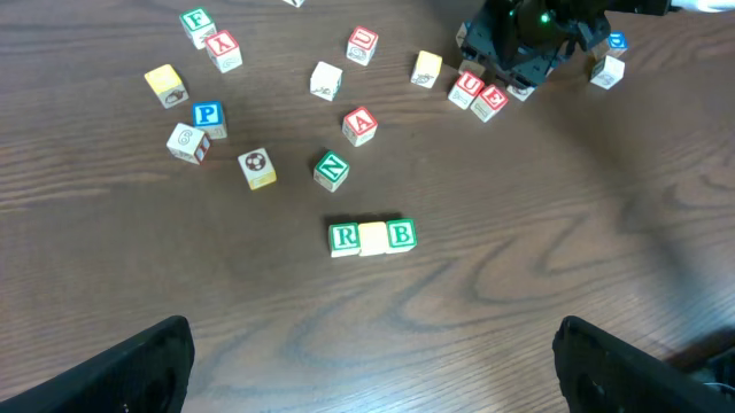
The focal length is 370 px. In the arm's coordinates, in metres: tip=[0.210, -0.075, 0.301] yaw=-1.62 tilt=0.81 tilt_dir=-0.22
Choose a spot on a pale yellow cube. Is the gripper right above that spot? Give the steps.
Pale yellow cube: at (373, 230)
Where the gripper would land: (316, 338)
Error right in the image ≈ 0.053 m
Error up in the image ≈ 0.110 m
Image right, in the arm's axes = (cos(yaw), sin(yaw)) = (cos(-1.62), sin(-1.62)) = (-0.049, -0.999)
Image up, in the arm's axes = (-sin(yaw), cos(yaw)) = (0.999, -0.049)
Move = error right * image right + error up * image up = 0.053 * (-0.049, -0.999) + 0.110 * (0.999, -0.049) = (0.107, -0.058) m
Goal = tip + move = (0.210, -0.075) + (0.107, -0.058) = (0.317, -0.133) m
Length of the move = sqrt(0.107^2 + (-0.058)^2) = 0.122 m
Lined up (within 0.02 m)? 0.122 >= 0.02, so no
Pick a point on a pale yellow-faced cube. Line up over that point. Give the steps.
Pale yellow-faced cube: at (427, 68)
Where the gripper would land: (316, 338)
Error right in the image ≈ 0.120 m
Error up in the image ≈ 0.323 m
Image right, in the arm's axes = (cos(yaw), sin(yaw)) = (cos(-1.62), sin(-1.62)) = (-0.049, -0.999)
Image up, in the arm's axes = (-sin(yaw), cos(yaw)) = (0.999, -0.049)
Move = error right * image right + error up * image up = 0.120 * (-0.049, -0.999) + 0.323 * (0.999, -0.049) = (0.317, -0.136) m
Goal = tip + move = (0.210, -0.075) + (0.317, -0.136) = (0.527, -0.211) m
Length of the move = sqrt(0.317^2 + (-0.136)^2) = 0.345 m
Lined up before the move (within 0.02 m)? 0.345 >= 0.02, so no
